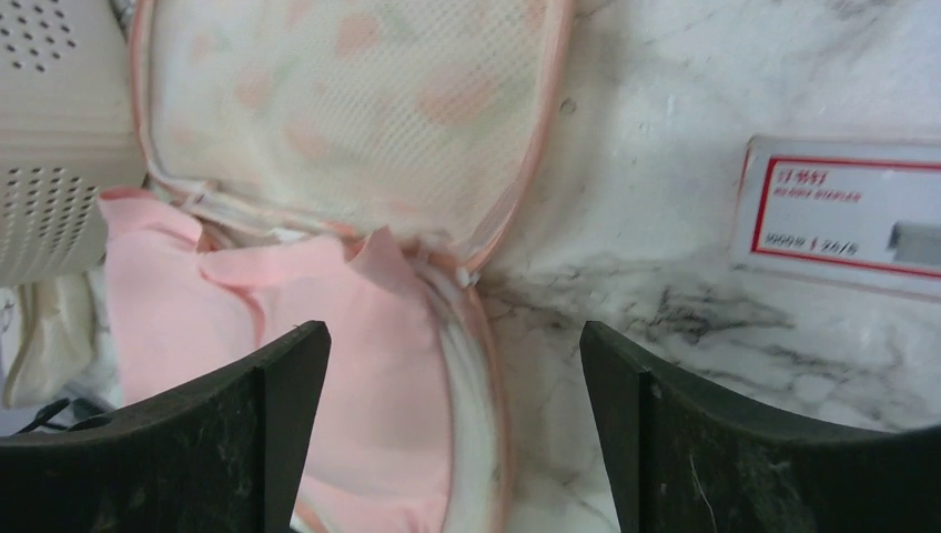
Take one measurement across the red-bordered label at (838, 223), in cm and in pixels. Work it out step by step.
Actual size ~ 3.6 cm
Edges: (836, 281), (841, 141)
Size in pixels = sqrt((841 - 836)**2 + (281 - 141)**2) = 140 px
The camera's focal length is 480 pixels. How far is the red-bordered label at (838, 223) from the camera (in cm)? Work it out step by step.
Distance from the camera = focal length * actual size / size in pixels = 480 * 3.6 / 140 = 12.3 cm
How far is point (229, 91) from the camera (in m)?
0.249
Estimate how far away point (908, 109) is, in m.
0.123
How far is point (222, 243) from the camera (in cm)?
26.9
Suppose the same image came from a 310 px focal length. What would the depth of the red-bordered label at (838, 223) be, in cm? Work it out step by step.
Distance from the camera = focal length * actual size / size in pixels = 310 * 3.6 / 140 = 8.0 cm
